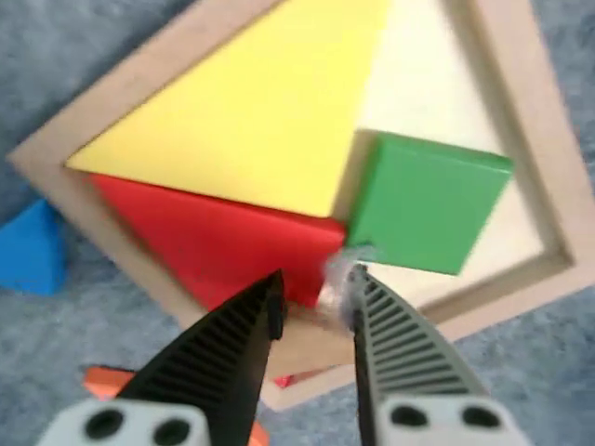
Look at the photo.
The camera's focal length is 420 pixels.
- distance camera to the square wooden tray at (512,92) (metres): 0.098
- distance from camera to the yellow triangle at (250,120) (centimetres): 10.1
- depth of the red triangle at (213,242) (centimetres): 11.9
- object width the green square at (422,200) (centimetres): 3.5
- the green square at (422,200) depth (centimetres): 11.0
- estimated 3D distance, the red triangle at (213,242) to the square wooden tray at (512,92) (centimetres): 8.5
